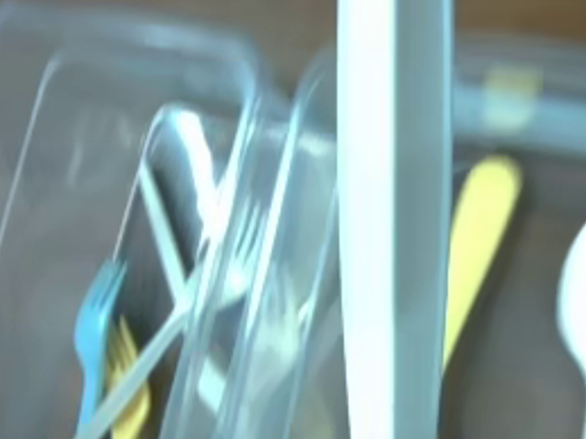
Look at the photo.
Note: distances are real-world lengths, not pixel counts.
The Euclidean distance from the spot at pixel column 390, row 399 to the spot at pixel column 96, row 184 measures 0.331 m.
The segment joining the spot at pixel column 412, row 141 and the spot at pixel column 64, row 268 has a length of 0.345 m.
Judging by eye, the spot at pixel column 331, row 19 is 0.344 m from the camera.
The vector from the spot at pixel column 394, row 317 to the spot at pixel column 331, row 19 has a length of 0.283 m.
The photo places the spot at pixel column 412, row 141 at a depth of 0.076 m.
Seen from the camera, the spot at pixel column 369, row 84 lies at a depth of 0.075 m.
The depth of the spot at pixel column 394, row 317 is 0.081 m.
From the camera's viewpoint, the closer of the spot at pixel column 64, row 268 and the spot at pixel column 390, row 399 is the spot at pixel column 390, row 399.
